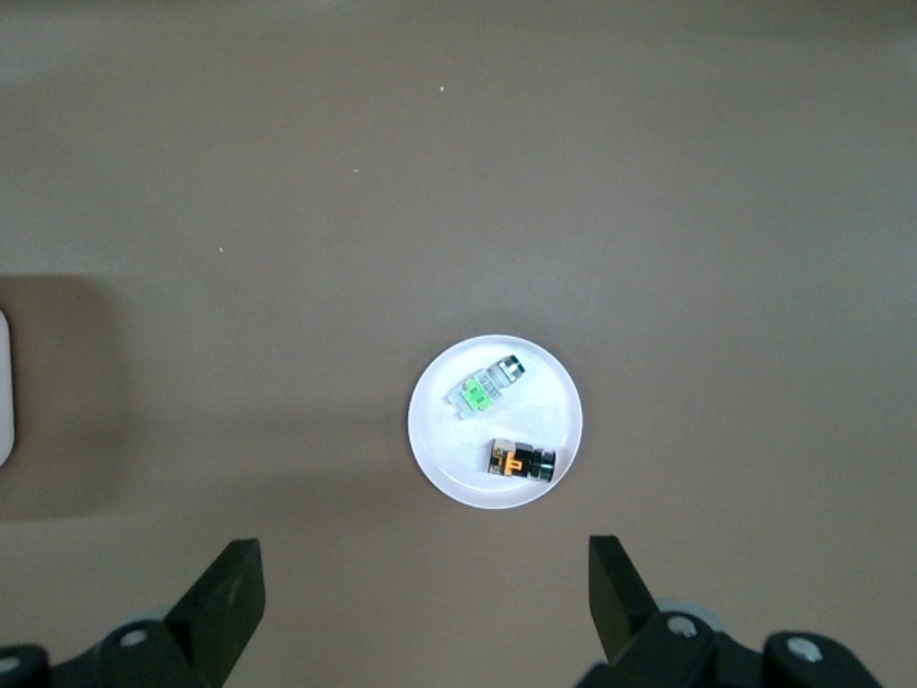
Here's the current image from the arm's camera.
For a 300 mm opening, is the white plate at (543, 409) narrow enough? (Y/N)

Y

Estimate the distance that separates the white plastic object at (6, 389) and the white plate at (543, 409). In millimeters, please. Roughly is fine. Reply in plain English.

About 555 mm apart.

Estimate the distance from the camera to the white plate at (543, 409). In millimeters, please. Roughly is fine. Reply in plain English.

It's about 598 mm away.

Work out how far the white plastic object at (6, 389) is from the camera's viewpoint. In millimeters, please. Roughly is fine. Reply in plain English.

561 mm or so.

